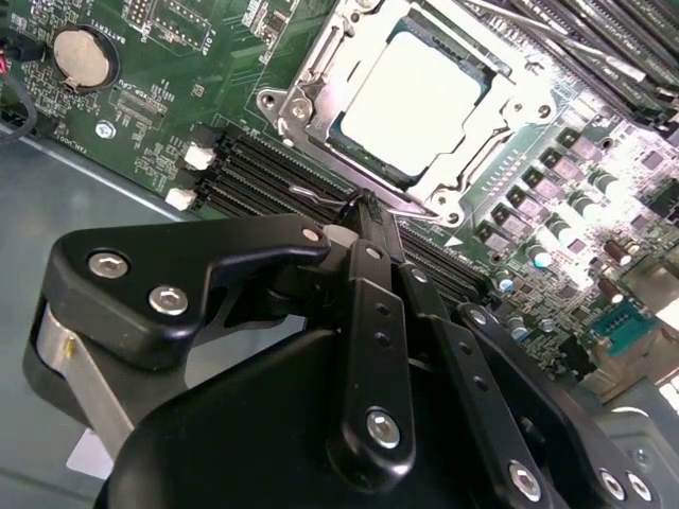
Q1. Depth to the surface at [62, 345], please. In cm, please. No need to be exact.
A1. roughly 8 cm

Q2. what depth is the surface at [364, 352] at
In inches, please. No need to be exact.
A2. roughly 3 in

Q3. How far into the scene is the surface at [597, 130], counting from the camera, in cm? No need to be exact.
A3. roughly 17 cm

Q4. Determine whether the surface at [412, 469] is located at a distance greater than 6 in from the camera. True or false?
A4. false

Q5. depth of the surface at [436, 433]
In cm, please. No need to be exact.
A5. roughly 8 cm

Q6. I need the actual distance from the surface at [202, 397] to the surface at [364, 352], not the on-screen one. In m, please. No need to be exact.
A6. roughly 0.03 m

